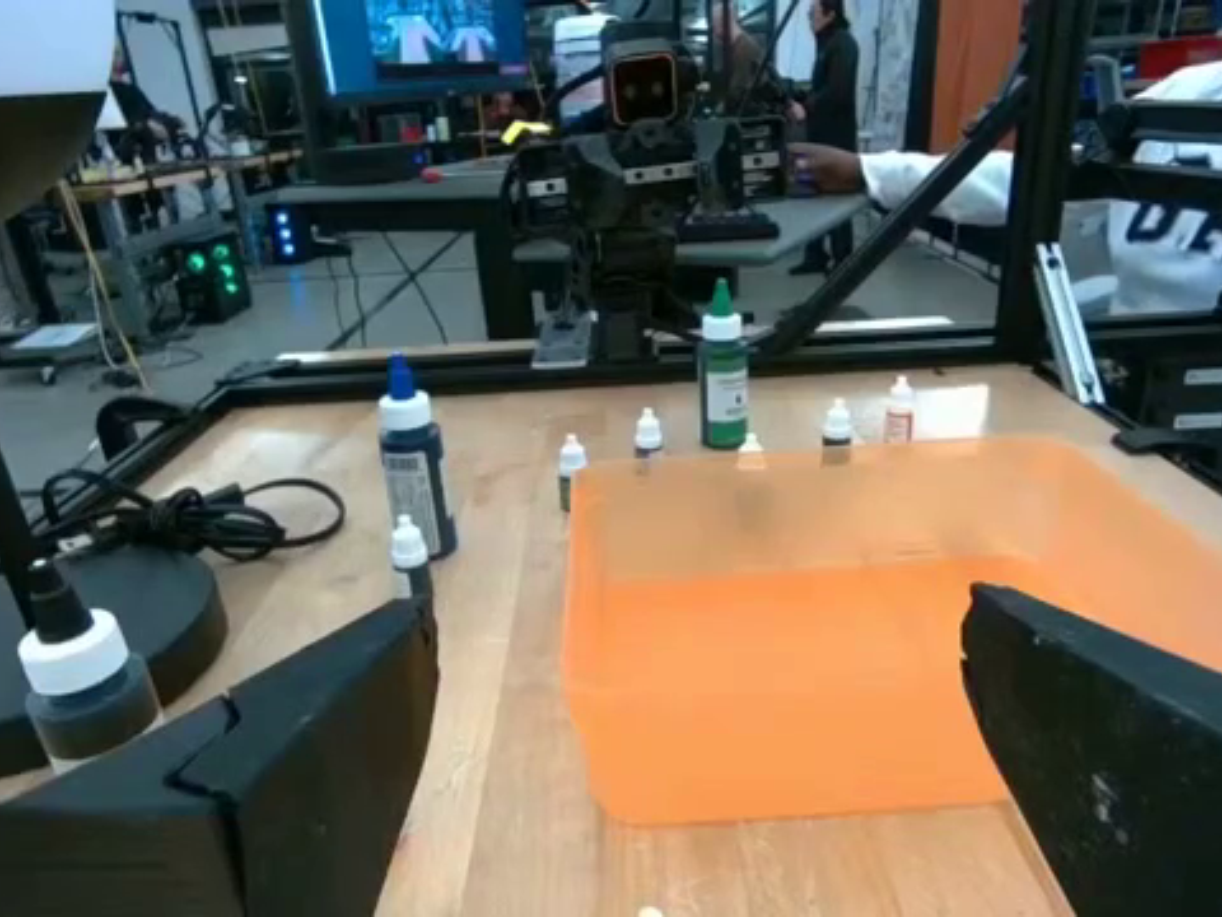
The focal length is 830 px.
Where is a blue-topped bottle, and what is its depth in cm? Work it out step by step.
Location: (411, 434)
Endpoints: (397, 354), (428, 550)
Size in pixels = sqrt((428 - 397)^2 + (550 - 354)^2) = 198 px
Actual size ≈ 11.5 cm
Depth = focal length * actual size / size in pixels = 830 * 11.5 / 198 = 48.2 cm
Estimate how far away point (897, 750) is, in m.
0.282
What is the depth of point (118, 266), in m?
3.359
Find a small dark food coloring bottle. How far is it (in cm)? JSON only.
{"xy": [92, 709], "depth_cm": 24.5}
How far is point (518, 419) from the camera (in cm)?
66.8
